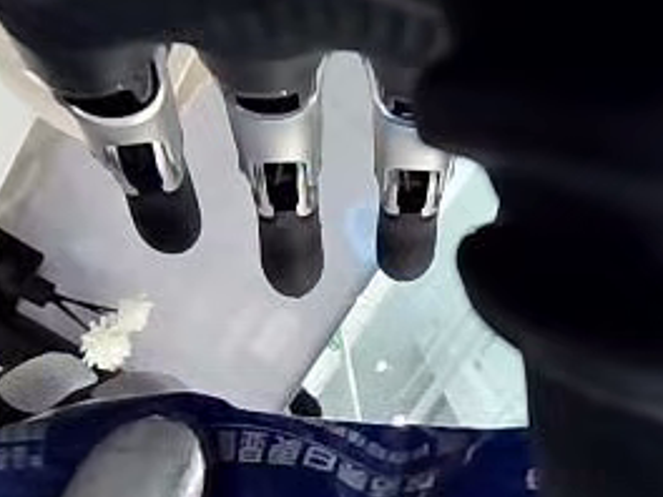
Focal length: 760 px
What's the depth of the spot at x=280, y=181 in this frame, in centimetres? Roughly 18.3 cm from the viewpoint.
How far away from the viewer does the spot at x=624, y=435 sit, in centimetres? Estimated at 5.9 cm.
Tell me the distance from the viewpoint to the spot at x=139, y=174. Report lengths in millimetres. 160 mm, roughly.
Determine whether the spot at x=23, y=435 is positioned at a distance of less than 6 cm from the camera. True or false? false
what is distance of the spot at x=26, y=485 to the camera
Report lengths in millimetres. It's 130 mm away.
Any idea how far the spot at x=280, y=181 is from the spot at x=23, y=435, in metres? 0.079 m or so.
